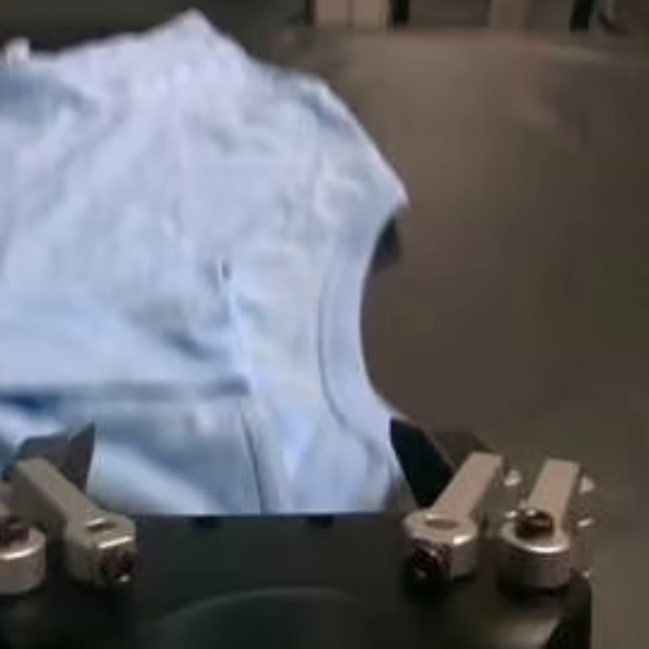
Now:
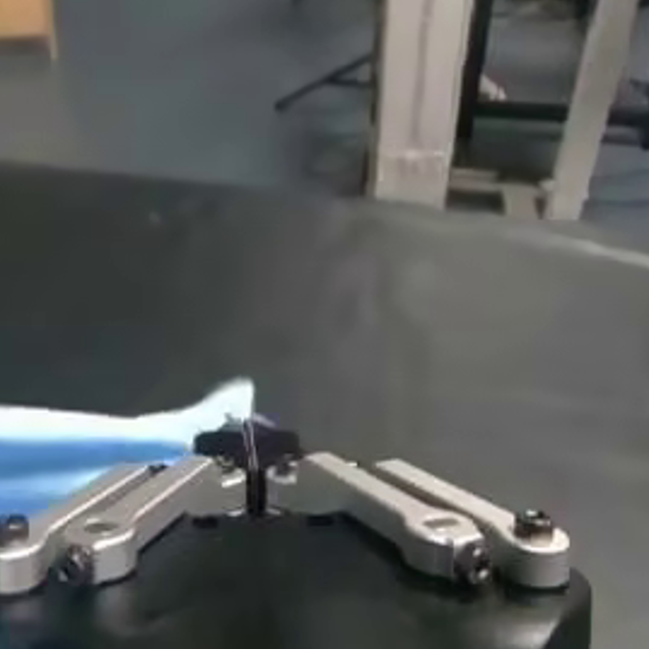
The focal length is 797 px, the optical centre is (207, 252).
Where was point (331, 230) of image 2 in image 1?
[282, 39]
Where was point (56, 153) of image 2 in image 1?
hidden
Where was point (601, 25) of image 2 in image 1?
out of view
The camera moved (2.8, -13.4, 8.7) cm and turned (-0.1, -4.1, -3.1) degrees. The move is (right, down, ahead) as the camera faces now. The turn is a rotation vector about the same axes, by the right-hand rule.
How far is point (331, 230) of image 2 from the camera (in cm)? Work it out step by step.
In image 1: (282, 39)
Lens distortion: small
With the camera's turn undone = (282, 39) rotated by (0.1, 4.1, 3.1) degrees = (352, 41)
Parallax in y = 41 - 230 = -189 px
Pixels from centre = 41 - 252 = -211 px
Depth = (focal length * move down - pixels from centre * move ahead) / parallax = (797 * (-13.4) - (-211) * 8.7) / (-189) = (-10679.8 - (-1835.7)) / (-189) = -8844.1 / (-189) = 46.8 cm
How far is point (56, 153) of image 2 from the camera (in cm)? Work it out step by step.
In image 1: hidden, so can't triangulate
Depth by eye ≈ 226.1 cm
